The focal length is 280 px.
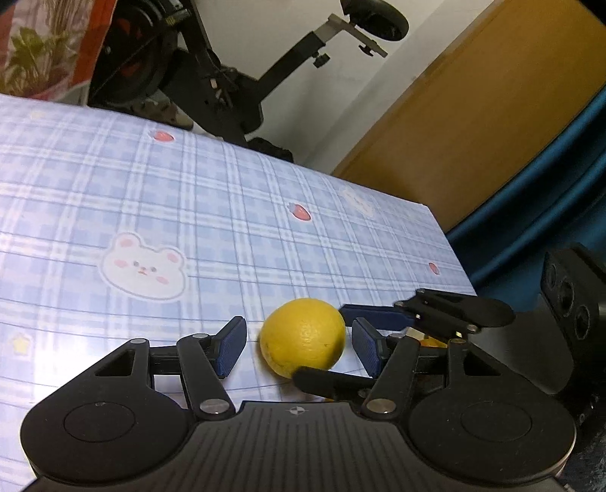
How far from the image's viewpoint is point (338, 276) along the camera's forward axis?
9.45 inches

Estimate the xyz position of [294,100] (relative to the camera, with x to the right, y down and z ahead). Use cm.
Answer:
(-1.5, -61.7, 103.5)

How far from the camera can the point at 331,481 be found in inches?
1.46

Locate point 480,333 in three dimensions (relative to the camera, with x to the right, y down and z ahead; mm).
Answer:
(129, 57, 163)

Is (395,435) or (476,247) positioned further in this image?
(476,247)

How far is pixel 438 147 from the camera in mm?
521

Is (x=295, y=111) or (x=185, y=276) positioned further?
(x=295, y=111)

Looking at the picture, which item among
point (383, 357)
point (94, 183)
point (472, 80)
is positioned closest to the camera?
point (383, 357)

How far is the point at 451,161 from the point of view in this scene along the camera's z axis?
53.4cm

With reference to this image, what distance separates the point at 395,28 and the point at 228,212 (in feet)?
2.378

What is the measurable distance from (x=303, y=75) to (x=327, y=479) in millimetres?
1178

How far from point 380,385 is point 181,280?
12.8 cm

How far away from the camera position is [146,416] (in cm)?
5.0

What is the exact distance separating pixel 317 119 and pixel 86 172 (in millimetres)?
1096

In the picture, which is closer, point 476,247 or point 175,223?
point 175,223

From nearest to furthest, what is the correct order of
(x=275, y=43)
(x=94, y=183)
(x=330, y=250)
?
(x=94, y=183)
(x=330, y=250)
(x=275, y=43)

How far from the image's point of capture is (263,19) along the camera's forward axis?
2.621 feet

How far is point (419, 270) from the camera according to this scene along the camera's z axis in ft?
1.127

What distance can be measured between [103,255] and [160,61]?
89.9 cm

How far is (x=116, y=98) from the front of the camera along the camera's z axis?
76.2cm

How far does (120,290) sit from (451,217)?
70.7cm

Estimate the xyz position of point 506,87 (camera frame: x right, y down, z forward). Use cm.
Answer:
(42.9, -34.1, 38.6)

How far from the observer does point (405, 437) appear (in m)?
0.048
